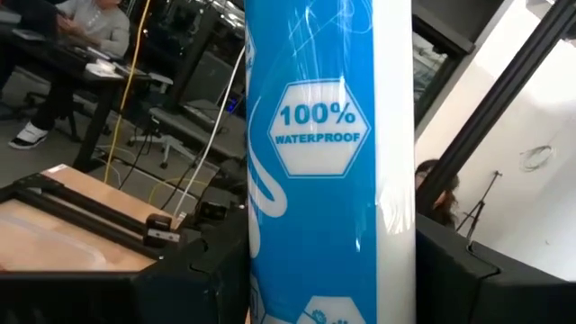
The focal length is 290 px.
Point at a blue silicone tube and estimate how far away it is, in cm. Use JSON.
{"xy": [330, 131], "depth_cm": 6.3}
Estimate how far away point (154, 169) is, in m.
2.626
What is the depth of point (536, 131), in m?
2.383
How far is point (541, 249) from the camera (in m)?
2.354
